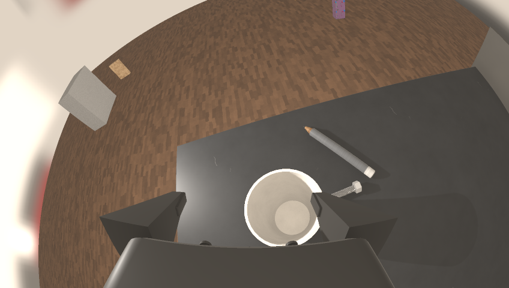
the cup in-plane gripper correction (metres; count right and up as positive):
[0.048, -0.107]
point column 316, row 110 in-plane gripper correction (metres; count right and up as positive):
[0.123, 0.018]
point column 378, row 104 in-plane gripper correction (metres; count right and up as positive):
[0.243, 0.041]
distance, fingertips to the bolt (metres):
0.192
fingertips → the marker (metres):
0.210
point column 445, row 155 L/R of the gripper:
right
